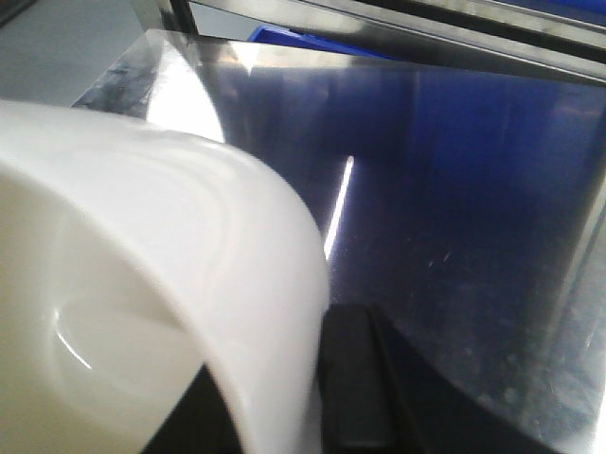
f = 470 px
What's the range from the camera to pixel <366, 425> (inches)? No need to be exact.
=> Approx. 3 in.
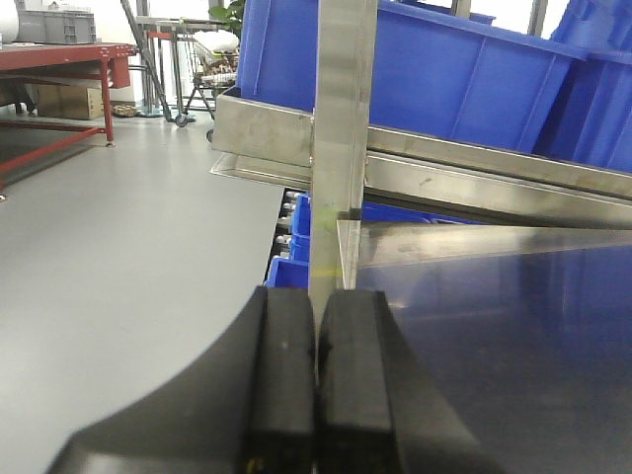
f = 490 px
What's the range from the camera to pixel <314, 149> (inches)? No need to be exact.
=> Approx. 22 in.
